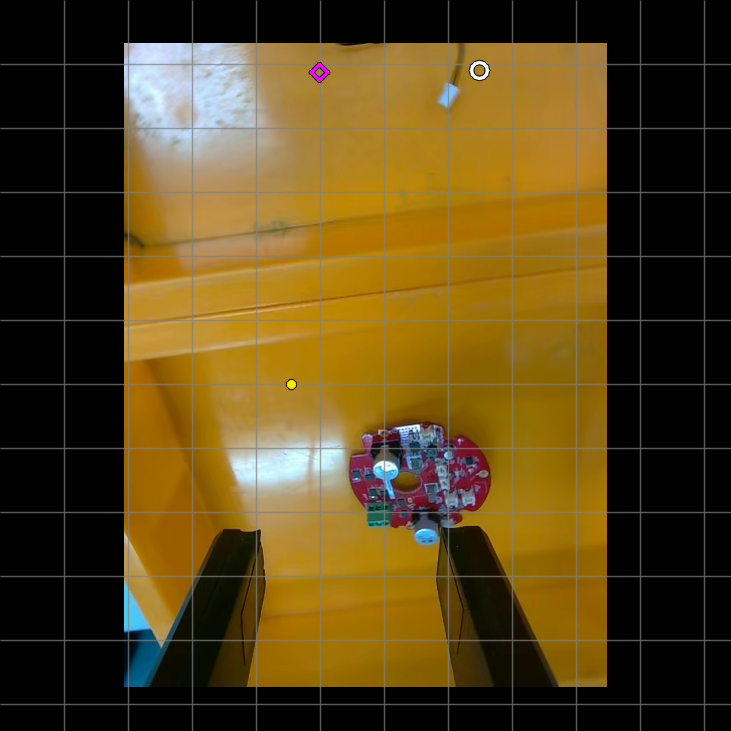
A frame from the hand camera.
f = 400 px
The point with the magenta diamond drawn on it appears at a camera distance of 17.0 centimetres.
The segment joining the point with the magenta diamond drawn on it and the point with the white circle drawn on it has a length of 7.0 centimetres.
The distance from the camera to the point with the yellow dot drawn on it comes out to 23.6 centimetres.
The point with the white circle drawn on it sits 17.2 centimetres from the camera.
